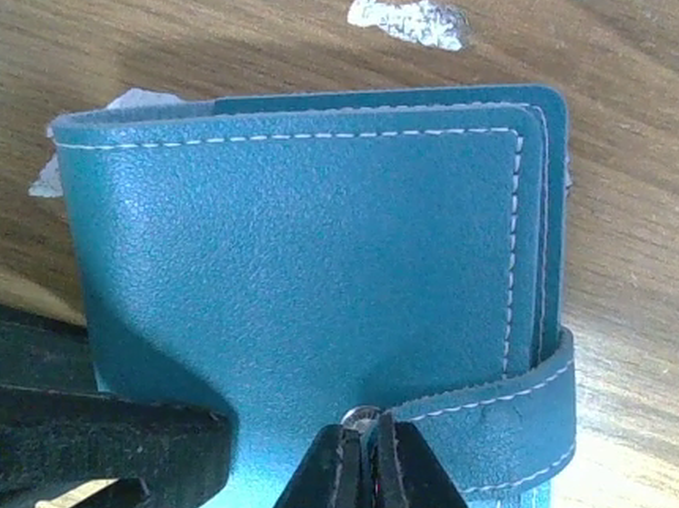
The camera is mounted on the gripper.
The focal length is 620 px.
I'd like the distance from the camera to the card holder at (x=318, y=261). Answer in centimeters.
The card holder at (x=318, y=261) sits about 9.3 cm away.
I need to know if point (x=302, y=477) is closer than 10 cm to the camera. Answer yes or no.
yes
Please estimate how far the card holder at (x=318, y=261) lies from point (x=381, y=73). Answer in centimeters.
I get 3.5 cm.
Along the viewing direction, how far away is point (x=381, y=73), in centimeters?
It's about 10.4 cm away.
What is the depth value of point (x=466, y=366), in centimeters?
Close to 9.7 cm.
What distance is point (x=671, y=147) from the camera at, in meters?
Maybe 0.101 m.
